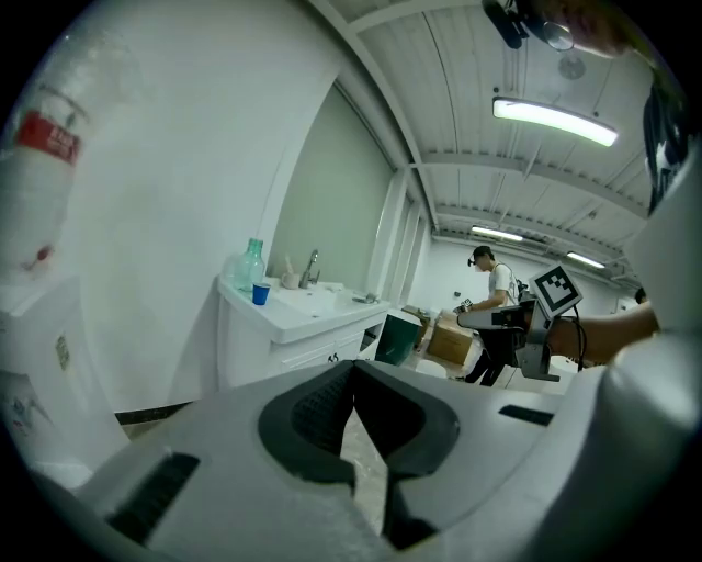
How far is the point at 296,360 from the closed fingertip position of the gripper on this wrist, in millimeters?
505

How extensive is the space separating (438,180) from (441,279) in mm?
2750

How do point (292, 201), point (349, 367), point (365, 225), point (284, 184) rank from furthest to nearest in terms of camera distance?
point (365, 225) > point (292, 201) > point (284, 184) > point (349, 367)

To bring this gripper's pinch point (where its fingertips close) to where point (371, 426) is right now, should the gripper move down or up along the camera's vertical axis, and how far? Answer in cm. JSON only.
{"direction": "down", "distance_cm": 3.8}

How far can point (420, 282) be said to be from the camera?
4.44 metres

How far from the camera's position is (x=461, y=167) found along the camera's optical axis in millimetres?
1818

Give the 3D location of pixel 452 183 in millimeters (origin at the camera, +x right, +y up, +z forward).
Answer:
(1877, 1765, 2515)

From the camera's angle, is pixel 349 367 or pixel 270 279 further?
pixel 270 279

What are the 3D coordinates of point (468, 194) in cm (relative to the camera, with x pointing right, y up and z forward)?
(232.5, 166.7, 263.3)

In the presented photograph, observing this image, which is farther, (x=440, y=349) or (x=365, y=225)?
(x=440, y=349)

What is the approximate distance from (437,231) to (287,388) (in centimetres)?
519.3

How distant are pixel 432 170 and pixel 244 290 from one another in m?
3.15

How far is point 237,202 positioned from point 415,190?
2.88m

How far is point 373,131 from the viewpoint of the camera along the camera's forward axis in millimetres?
1515

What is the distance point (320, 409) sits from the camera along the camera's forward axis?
0.238ft

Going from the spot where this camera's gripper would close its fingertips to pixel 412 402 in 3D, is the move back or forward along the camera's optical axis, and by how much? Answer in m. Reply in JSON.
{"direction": "back", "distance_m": 0.050}

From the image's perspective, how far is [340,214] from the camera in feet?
4.86

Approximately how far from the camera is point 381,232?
2.22 m

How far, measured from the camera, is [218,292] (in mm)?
660

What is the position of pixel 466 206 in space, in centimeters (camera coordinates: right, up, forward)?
(260.3, 163.1, 308.6)

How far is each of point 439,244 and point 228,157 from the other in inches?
198.04

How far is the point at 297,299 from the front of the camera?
898 millimetres

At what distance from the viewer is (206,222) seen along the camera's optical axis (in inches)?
21.66

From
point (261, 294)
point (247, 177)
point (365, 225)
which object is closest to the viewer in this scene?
point (261, 294)

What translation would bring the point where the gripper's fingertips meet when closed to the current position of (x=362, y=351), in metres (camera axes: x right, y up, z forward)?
(0.070, -0.411, 0.902)

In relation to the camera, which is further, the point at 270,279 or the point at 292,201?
the point at 292,201

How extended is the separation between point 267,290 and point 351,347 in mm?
534
